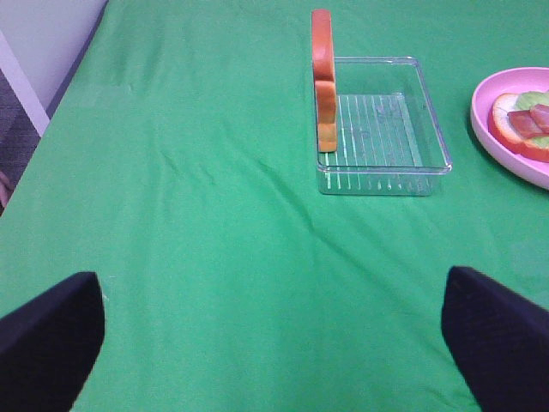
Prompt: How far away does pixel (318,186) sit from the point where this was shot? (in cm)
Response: Close to 46.1 centimeters.

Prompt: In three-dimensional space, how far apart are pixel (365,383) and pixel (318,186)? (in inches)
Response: About 7.9 inches, straight-line.

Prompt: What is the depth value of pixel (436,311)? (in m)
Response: Roughly 0.373 meters from the viewpoint.

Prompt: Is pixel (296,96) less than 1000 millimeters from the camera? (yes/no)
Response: yes

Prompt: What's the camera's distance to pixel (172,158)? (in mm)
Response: Estimated at 490 millimeters.

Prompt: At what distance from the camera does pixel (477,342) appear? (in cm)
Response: It's roughly 10.5 centimeters from the lens.

